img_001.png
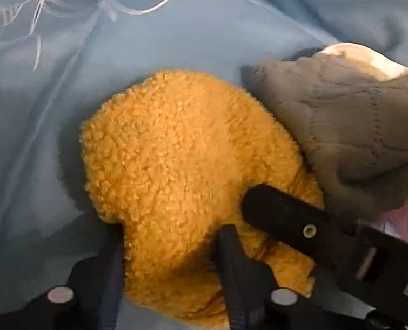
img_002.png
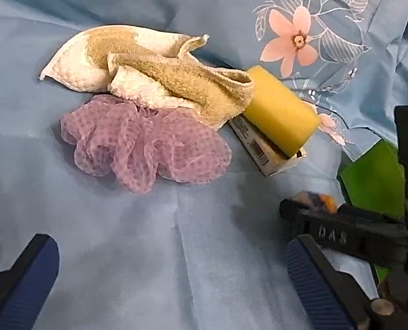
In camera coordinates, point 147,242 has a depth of 21.4 cm.
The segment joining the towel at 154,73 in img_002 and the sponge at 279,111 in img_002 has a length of 12.0 cm.
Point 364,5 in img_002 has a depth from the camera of 36.9 cm.
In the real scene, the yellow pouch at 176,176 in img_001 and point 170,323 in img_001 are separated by 5.9 cm, point to point.
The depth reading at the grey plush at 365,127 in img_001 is 14.9 cm.
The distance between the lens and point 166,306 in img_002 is 19.2 cm.
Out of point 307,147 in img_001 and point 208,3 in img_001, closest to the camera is point 307,147 in img_001.
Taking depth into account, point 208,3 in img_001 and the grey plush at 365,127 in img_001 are 15.7 cm apart.
